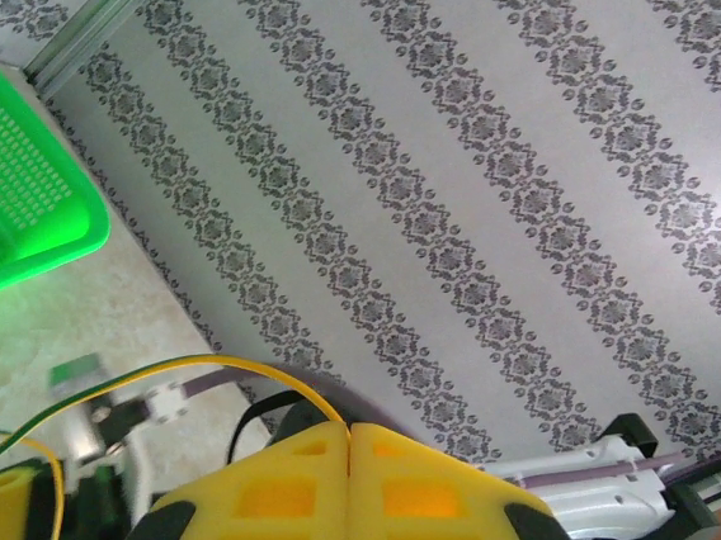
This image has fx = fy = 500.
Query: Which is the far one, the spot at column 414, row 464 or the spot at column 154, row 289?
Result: The spot at column 154, row 289.
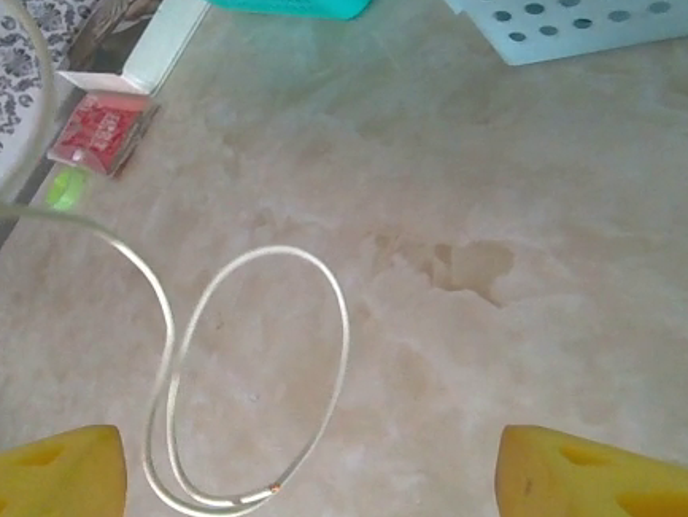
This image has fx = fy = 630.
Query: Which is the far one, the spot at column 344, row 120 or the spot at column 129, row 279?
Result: The spot at column 129, row 279.
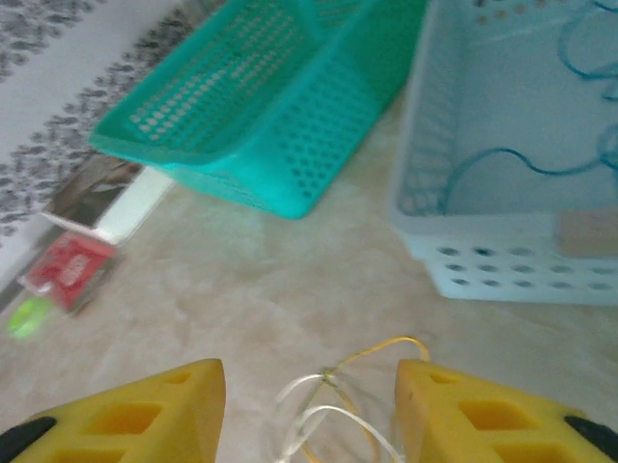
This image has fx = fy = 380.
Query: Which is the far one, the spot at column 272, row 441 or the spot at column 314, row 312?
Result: The spot at column 314, row 312.
